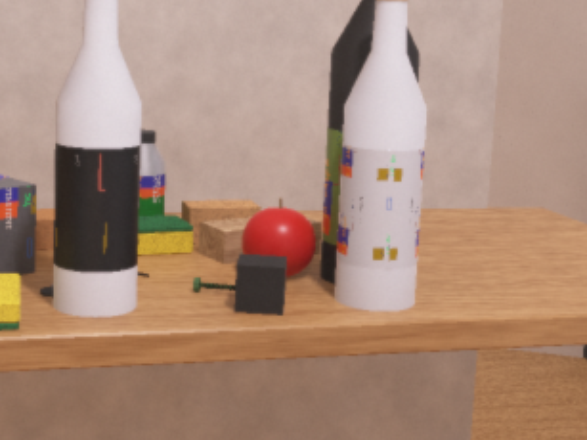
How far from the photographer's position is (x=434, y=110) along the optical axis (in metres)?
1.72

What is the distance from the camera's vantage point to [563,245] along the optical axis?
136.3cm

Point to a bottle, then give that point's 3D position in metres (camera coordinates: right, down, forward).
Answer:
(381,169), at (0.079, -0.046, 1.015)

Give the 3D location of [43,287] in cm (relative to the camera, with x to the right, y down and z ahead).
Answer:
(-23.8, 6.5, 104.4)

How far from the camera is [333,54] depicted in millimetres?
1101

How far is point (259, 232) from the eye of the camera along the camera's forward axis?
1.11m

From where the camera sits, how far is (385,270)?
103.4 cm

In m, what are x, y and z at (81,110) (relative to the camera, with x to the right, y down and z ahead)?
(-0.181, -0.094, 0.936)

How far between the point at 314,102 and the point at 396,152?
66.2cm

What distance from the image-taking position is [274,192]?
5.484ft

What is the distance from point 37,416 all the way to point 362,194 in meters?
0.81

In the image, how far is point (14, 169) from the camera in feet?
5.07

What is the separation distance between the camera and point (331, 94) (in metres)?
1.11

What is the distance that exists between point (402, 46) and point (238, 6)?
2.042 feet

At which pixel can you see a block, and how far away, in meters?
(260,284), 1.005 meters
